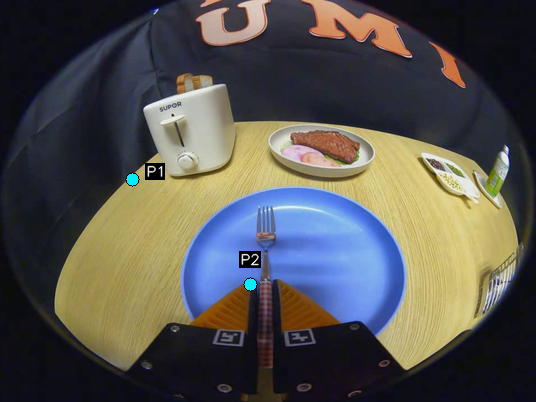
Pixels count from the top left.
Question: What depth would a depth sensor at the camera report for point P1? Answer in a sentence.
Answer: The camera is 12.8 in from point P1.

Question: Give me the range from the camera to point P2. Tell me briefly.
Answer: 4.9 in.

